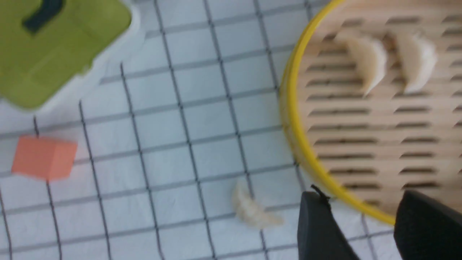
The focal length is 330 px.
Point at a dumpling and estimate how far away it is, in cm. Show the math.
Location: (366, 49)
Endpoints: (353, 32), (380, 81)
Size in the image = √((380 − 353)² + (81 − 32)²) = 56 px
Real size ≈ 4.8 cm
Depth = focal length × real size / size in the image = 330 × 4.8 / 56 = 28.3 cm
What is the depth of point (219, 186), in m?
0.305
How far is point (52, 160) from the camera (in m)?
0.277
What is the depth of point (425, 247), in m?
0.096
